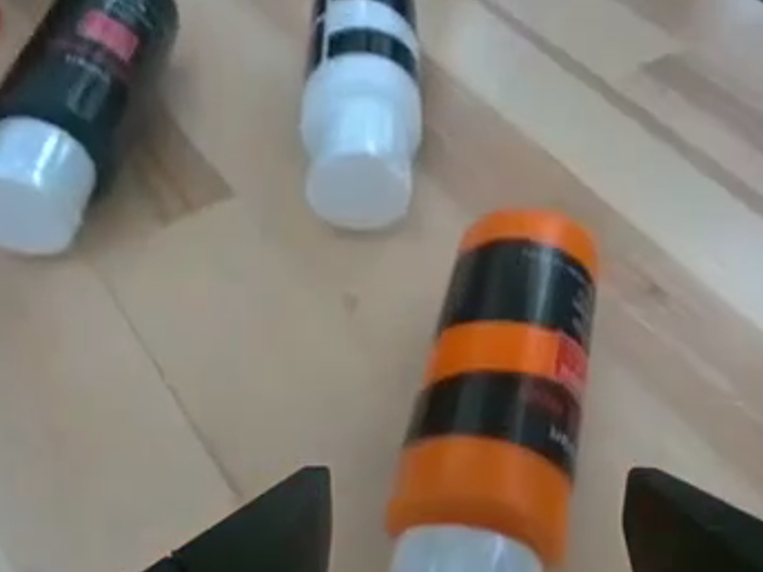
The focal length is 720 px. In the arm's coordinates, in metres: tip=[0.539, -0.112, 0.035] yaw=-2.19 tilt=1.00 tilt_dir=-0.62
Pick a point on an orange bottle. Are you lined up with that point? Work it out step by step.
Orange bottle: at (489, 417)
Spot straight below the gripper: (489, 528)
Gap right in the picture ≈ 0.000 m
Gap up in the picture ≈ 0.020 m
Picture right, in the arm's axes = (cos(yaw), sin(yaw)) = (cos(-2.19), sin(-2.19)) = (-0.580, -0.814)
Picture up, in the arm's axes = (-sin(yaw), cos(yaw)) = (0.814, -0.580)
Move = gap right × picture right + gap up × picture up = 0.000 × (-0.580, -0.814) + 0.020 × (0.814, -0.580) = (0.016, -0.012) m
New position = tip + move = (0.539, -0.112) + (0.016, -0.012) = (0.555, -0.124) m
Distance to move = √(0.016² + (-0.012)²) = 0.02000 m
Lined up (within 0.02 m)? 0.02000 ≥ 0.02, so no
